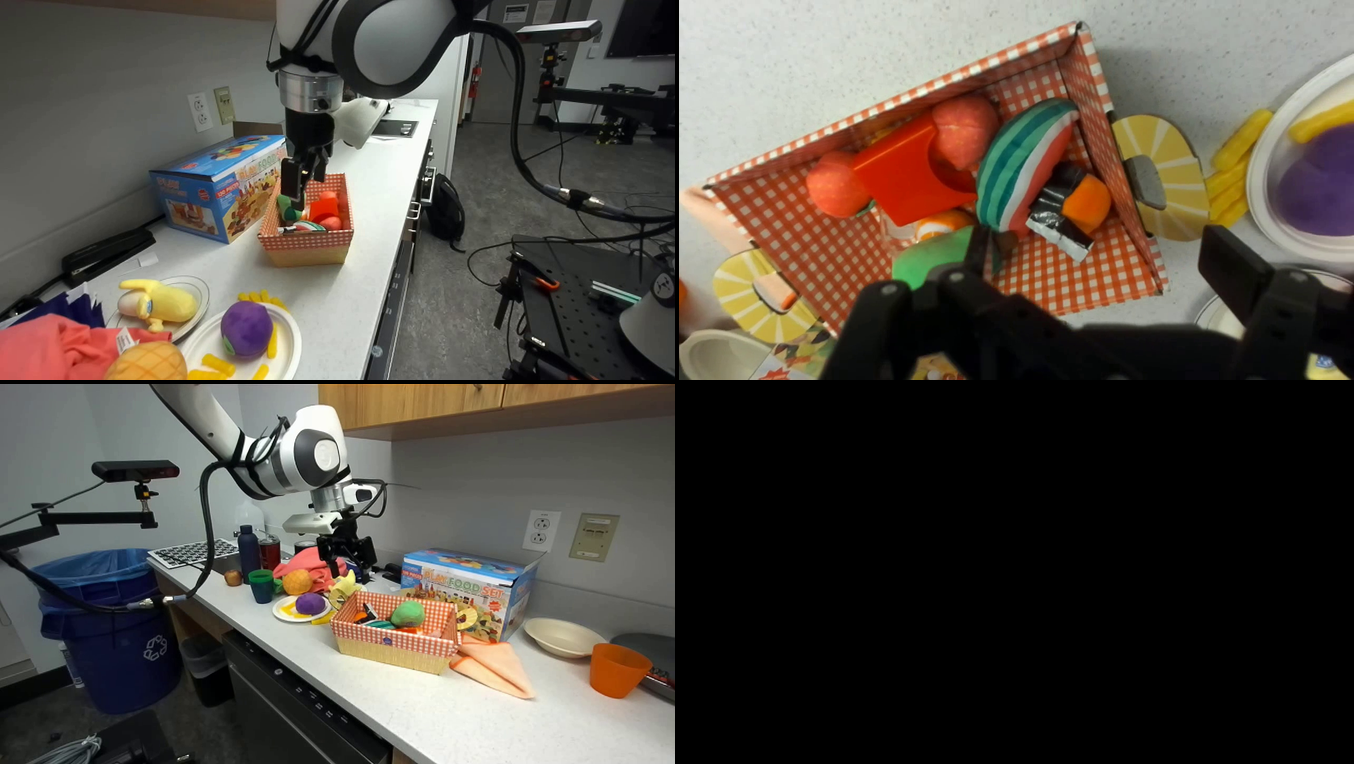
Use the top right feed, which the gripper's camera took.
The distance from the camera to the red container located at (906, 173) comes out to 274 mm.
The distance from the camera to the surface at (873, 20) is 288 mm.
Measured from the camera, the closer of the surface at (924, 261) and the surface at (1088, 52) is the surface at (1088, 52).
